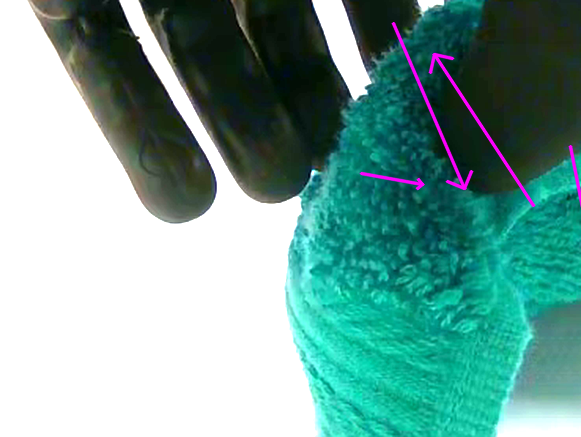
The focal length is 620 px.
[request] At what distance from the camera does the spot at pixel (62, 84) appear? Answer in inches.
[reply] 26.9
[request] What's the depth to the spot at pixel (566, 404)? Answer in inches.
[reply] 7.6
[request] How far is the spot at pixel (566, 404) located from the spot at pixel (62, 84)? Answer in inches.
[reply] 24.7
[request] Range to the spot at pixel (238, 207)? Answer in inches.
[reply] 15.9
